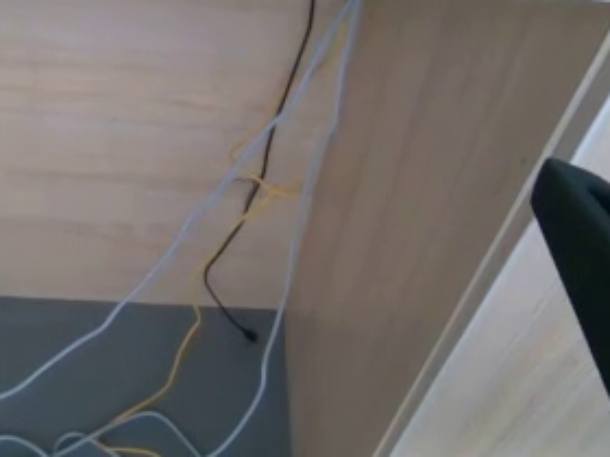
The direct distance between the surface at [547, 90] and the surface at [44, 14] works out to 641 mm.
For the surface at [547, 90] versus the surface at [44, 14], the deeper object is the surface at [44, 14].
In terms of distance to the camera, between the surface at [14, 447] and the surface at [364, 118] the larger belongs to the surface at [14, 447].
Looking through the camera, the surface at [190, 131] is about 1001 mm away.
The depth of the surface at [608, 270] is 118 mm.
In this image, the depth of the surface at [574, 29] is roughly 418 mm.
